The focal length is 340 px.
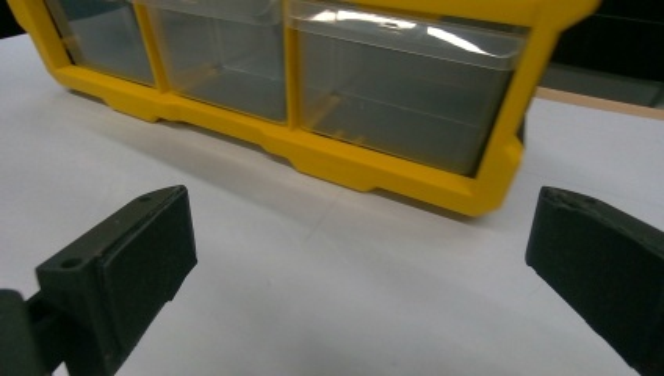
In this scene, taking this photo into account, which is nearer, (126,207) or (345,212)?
(126,207)

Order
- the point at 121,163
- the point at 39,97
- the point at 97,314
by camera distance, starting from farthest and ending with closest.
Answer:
the point at 39,97, the point at 121,163, the point at 97,314

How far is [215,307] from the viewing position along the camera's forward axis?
0.525 feet

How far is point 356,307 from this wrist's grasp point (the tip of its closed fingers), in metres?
0.072

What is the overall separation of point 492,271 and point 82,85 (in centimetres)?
35.7

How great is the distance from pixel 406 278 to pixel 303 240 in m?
0.060

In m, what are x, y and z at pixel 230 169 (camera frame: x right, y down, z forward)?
(-0.071, -0.013, 0.242)

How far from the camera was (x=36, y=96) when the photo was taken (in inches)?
12.47

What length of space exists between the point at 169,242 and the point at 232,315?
9.1 centimetres

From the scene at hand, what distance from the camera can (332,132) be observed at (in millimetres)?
222

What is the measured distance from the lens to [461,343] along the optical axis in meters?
0.152

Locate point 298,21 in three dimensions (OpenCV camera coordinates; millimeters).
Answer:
(-17, -87, 178)

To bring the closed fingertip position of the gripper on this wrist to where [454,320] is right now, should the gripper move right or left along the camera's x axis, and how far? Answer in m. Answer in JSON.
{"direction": "right", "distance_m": 0.050}

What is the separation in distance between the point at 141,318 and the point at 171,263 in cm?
1.4

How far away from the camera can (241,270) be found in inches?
6.97

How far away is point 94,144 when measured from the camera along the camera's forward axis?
0.260 meters

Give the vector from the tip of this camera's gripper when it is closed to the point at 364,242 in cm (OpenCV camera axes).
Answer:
(1.0, 2.5, 8.3)

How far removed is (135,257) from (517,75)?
157 millimetres

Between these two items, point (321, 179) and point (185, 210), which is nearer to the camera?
point (185, 210)

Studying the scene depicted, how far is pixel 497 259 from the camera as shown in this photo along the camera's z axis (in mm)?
189

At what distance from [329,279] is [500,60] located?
13.0 centimetres

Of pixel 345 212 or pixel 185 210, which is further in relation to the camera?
pixel 345 212

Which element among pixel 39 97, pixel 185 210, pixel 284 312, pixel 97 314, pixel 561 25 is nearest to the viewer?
pixel 97 314

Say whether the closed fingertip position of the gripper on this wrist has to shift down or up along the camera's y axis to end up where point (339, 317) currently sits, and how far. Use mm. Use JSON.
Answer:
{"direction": "down", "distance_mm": 54}

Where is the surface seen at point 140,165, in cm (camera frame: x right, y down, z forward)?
(-13.6, -1.6, 24.2)

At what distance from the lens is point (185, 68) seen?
25.0 centimetres

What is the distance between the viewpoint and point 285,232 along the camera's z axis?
0.199m
